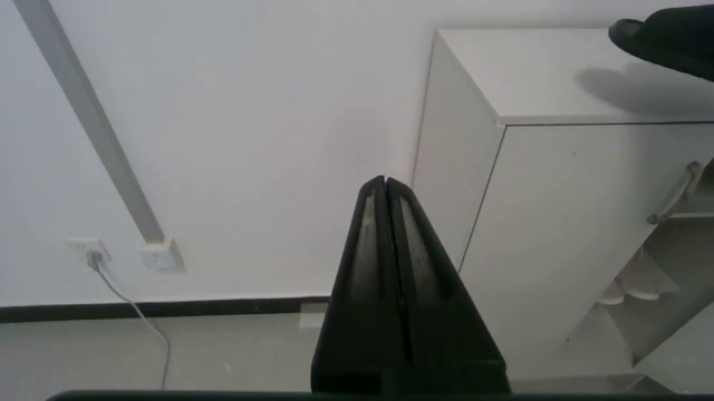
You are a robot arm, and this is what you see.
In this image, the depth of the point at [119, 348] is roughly 1.072 metres.
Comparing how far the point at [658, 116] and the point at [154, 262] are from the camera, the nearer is the point at [658, 116].
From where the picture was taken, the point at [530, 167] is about 0.429 metres away.
